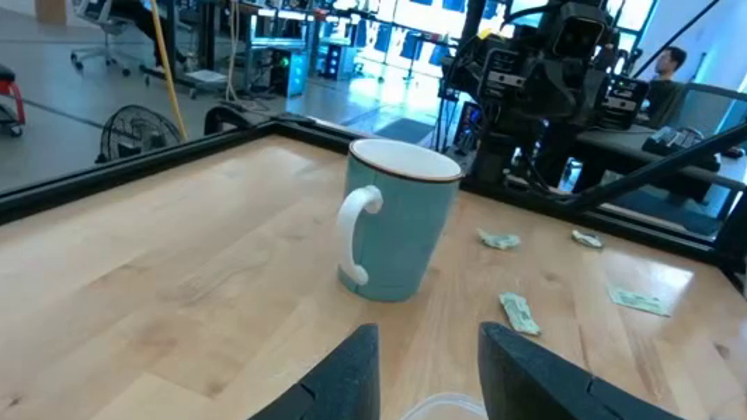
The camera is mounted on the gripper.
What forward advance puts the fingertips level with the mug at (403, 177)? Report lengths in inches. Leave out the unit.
9.3
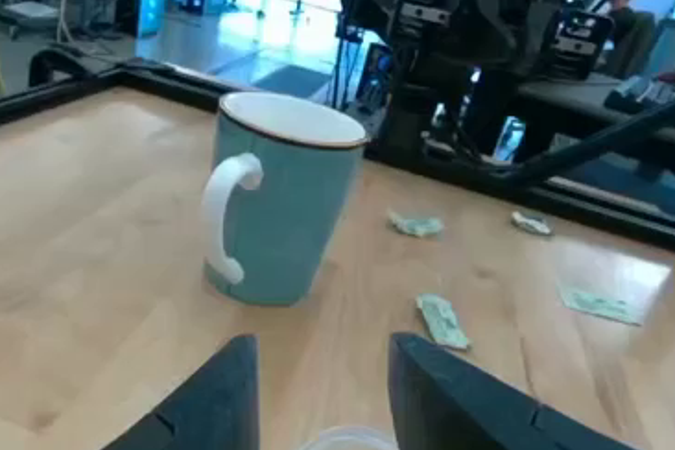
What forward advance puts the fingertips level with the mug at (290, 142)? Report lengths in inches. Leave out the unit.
9.3
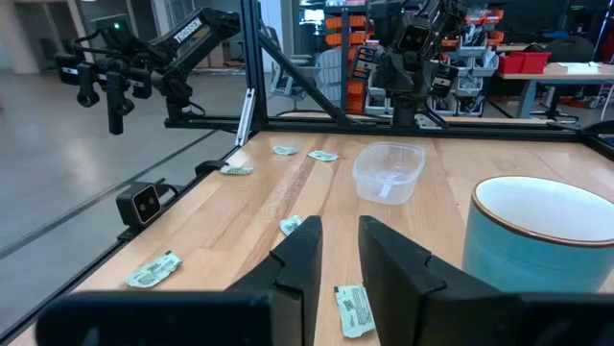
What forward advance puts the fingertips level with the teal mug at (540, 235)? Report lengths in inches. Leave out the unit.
2.7
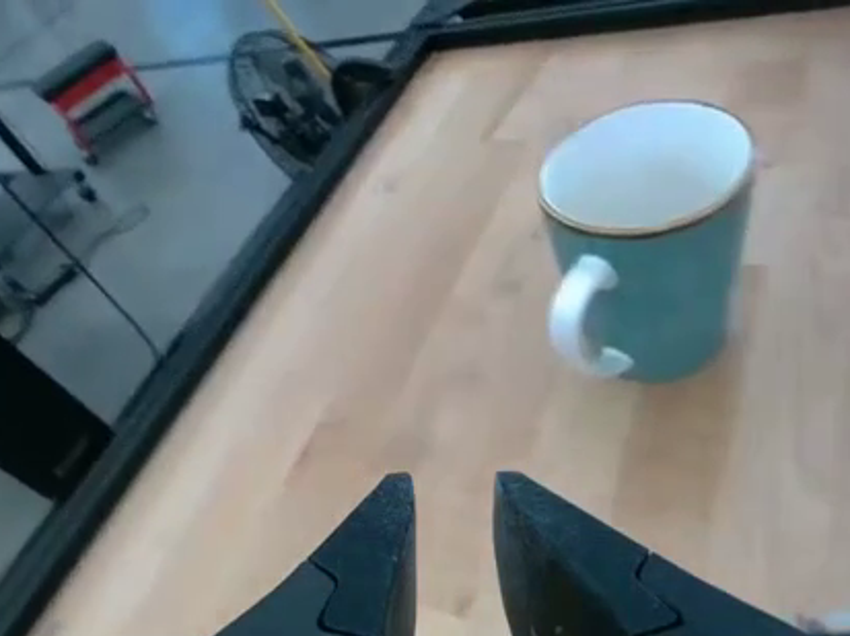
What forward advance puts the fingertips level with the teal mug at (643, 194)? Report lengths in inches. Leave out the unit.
7.9
